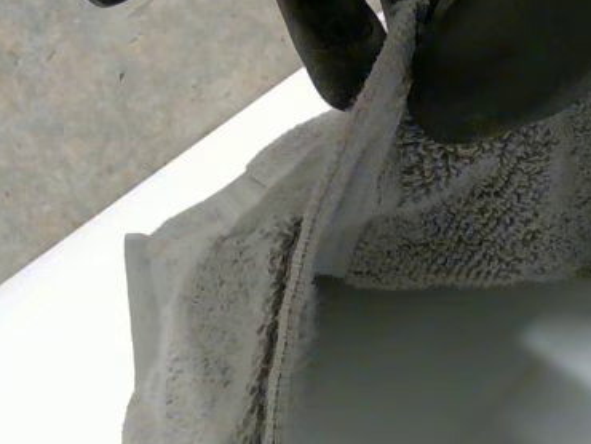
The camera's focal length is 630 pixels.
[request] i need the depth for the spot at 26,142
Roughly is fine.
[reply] 638 mm
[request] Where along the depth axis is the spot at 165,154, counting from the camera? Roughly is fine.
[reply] 680 mm
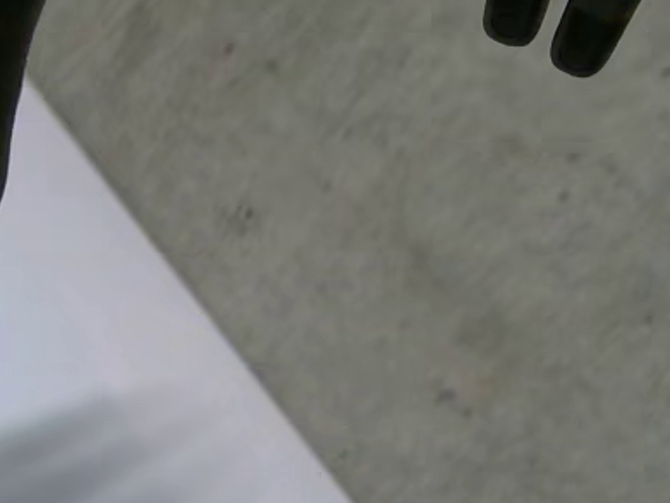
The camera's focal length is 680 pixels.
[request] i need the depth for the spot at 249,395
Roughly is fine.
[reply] 504 mm
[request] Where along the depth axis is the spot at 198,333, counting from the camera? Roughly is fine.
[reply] 505 mm
